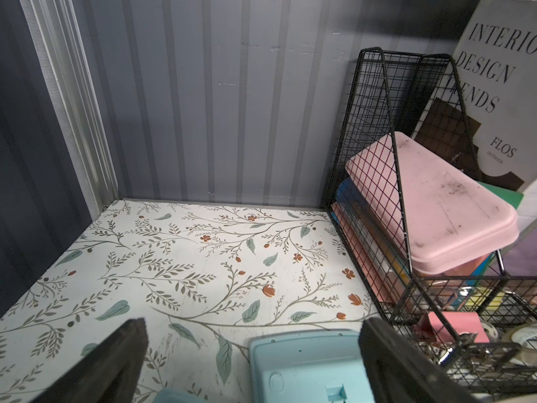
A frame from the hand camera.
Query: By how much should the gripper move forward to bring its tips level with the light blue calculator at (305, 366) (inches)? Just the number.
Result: 1.8
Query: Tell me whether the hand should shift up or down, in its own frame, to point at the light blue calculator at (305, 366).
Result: down
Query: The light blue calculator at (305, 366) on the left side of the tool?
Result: nope
